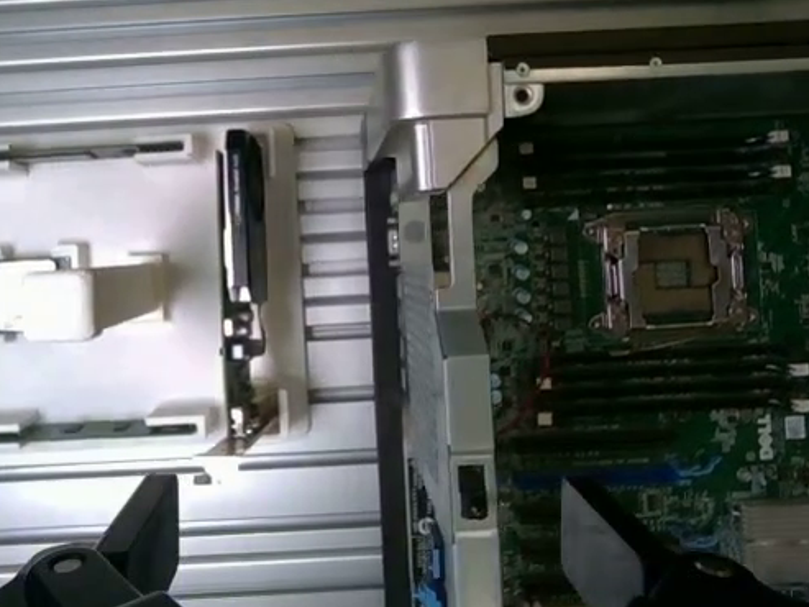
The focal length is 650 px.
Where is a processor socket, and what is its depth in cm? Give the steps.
Pixel: (671, 268)
Opposite edges: (605, 276), (742, 268)
Size in pixels = sqrt((742 - 605)^2 + (276 - 268)^2) = 137 px
Physical size: about 8.3 cm
Distance from the camera = focal length * physical size / size in pixels = 650 * 8.3 / 137 = 39.4 cm
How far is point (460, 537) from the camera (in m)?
0.232
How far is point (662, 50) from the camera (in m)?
0.239
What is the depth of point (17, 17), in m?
0.419
